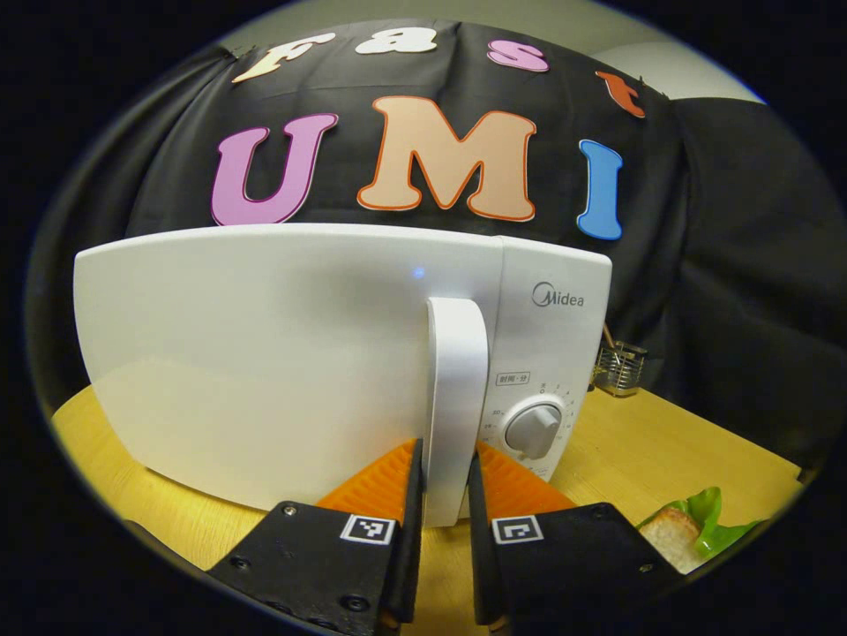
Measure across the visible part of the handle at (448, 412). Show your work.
Real span ≈ 2.0 cm
Endpoints: (430, 412), (481, 413)
Span in the image = √((481 - 430)² + (413 - 412)²) = 51 px
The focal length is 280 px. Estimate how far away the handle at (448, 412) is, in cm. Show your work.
Depth = focal length × real span / span in the image = 280 × 2.0 / 51 = 11.0 cm
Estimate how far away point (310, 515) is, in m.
0.064
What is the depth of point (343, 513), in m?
0.070
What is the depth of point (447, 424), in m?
0.105
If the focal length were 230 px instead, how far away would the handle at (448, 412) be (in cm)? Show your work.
Depth = focal length × real span / span in the image = 230 × 2.0 / 51 = 9.0 cm
